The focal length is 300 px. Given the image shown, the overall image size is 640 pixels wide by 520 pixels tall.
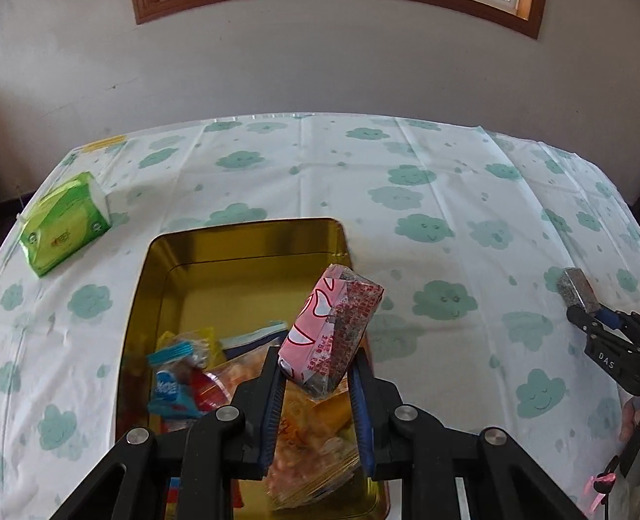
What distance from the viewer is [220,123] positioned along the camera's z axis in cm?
47.7

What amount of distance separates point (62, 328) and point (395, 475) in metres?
0.350

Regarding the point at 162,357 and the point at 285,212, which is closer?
the point at 162,357

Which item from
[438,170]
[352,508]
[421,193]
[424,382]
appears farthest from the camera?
[438,170]

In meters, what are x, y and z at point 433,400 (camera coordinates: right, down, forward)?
(0.091, 0.110, 0.209)

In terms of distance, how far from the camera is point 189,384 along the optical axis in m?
0.188

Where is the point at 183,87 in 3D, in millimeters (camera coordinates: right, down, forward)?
(-536, -692, 968)

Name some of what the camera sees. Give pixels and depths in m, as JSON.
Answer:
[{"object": "pink wrapped snack", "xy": [332, 329], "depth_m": 0.106}, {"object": "grey bar", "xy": [577, 287], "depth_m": 0.243}, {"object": "open gold tin", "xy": [241, 250], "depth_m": 0.271}, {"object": "green tissue pack", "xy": [65, 228], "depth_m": 0.274}]

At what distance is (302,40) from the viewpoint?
0.865 meters

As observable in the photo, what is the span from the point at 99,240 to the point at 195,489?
37.6cm

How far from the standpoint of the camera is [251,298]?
0.872ft

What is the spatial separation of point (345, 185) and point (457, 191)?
5.94 inches

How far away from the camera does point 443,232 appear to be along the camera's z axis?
12.54 inches

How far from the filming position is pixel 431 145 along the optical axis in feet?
1.432

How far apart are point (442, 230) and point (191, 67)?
1.114 meters

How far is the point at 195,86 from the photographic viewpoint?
0.973 m

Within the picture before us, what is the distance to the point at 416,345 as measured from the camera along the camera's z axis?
0.238m

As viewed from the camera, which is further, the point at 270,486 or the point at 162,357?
the point at 162,357
